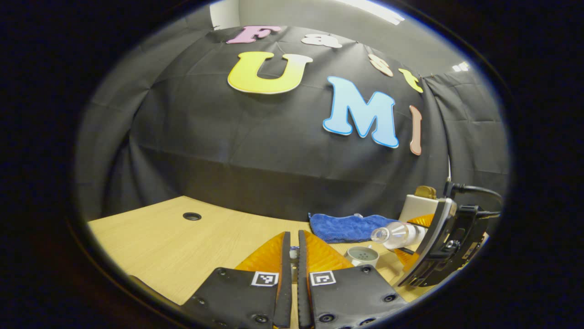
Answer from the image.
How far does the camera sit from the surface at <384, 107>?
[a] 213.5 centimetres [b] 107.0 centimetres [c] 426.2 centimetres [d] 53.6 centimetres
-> d
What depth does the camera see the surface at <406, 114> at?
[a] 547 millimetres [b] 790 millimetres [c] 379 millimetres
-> a
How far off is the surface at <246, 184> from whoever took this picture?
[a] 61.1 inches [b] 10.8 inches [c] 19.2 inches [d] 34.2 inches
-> c
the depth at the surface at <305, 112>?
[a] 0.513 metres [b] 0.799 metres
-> a
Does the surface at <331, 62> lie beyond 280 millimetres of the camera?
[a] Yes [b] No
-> a
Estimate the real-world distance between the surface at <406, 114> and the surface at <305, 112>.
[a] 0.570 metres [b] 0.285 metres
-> a
